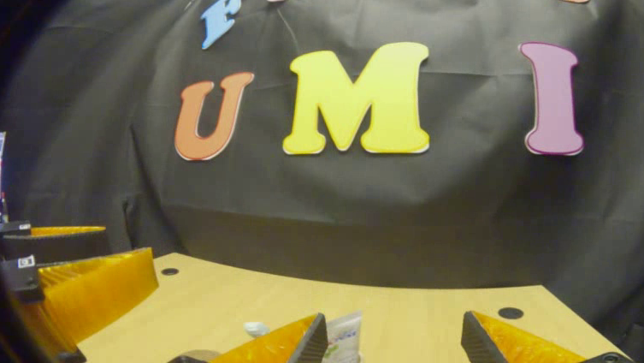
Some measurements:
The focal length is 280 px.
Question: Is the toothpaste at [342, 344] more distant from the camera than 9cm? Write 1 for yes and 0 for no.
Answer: 1

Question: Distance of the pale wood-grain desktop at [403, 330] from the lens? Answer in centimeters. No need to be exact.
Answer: It's roughly 39cm from the lens.

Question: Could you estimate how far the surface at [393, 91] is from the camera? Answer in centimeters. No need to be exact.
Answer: The camera is 59cm from the surface at [393, 91].

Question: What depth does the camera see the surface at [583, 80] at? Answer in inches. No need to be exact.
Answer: The surface at [583, 80] sits about 14in away.

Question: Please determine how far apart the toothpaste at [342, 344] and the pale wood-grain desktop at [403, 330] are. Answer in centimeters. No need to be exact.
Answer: It's about 26cm.

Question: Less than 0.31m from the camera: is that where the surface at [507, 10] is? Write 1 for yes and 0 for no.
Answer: 0

